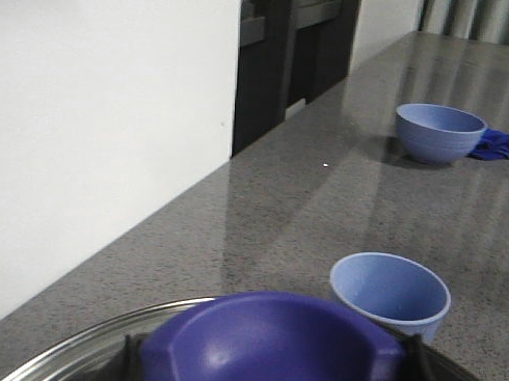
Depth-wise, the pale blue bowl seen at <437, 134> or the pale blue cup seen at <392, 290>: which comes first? pale blue cup
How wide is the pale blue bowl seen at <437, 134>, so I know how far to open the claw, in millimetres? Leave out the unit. 130
